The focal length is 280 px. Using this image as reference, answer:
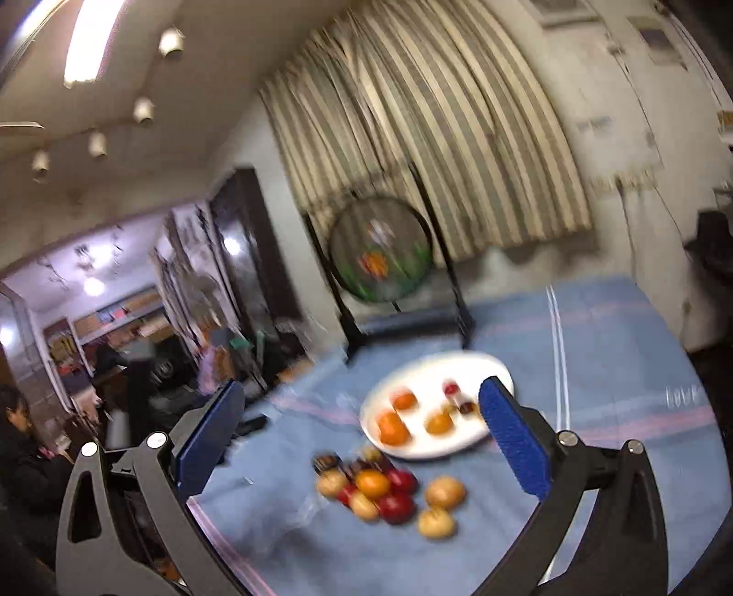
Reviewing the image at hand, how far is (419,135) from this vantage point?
103.7 centimetres

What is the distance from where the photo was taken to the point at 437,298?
1.402 meters

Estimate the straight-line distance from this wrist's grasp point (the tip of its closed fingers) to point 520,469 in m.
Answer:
0.080

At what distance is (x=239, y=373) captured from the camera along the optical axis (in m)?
2.085

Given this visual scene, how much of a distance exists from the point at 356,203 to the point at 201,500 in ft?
2.469

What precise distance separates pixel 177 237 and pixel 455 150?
10.234ft

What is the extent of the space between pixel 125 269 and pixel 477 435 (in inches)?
211.44

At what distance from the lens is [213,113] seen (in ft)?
5.200

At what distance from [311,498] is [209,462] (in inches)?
13.72

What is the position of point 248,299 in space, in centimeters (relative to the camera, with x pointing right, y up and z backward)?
(-86.7, 0.1, -201.8)

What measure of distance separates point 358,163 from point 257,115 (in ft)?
3.515

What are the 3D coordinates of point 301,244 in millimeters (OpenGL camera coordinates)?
(-397, 355, -1764)

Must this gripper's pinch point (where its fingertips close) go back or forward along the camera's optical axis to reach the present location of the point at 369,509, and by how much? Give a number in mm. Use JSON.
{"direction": "forward", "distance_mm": 137}

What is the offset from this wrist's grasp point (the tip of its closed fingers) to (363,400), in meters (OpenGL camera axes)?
(0.001, -0.173, -0.433)

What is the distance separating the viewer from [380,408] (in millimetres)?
492

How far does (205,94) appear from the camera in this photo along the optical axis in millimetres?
1322

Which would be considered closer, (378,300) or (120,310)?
(378,300)

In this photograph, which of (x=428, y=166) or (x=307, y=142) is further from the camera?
(x=307, y=142)

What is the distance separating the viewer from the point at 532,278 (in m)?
1.093

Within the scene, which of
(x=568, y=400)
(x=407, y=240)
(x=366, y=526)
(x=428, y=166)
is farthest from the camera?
(x=428, y=166)

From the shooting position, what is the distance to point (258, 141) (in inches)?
66.84

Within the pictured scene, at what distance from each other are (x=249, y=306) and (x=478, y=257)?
1.655 meters

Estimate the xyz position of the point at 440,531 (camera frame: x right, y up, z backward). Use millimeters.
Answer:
(78, -232, -203)

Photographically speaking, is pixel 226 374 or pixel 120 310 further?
pixel 120 310

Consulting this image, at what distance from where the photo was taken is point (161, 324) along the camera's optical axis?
396.3 centimetres

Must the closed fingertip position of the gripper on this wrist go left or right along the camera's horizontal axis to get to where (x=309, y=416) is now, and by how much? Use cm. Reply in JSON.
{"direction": "left", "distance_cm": 11.5}

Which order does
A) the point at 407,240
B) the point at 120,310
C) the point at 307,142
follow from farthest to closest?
the point at 120,310 > the point at 307,142 > the point at 407,240
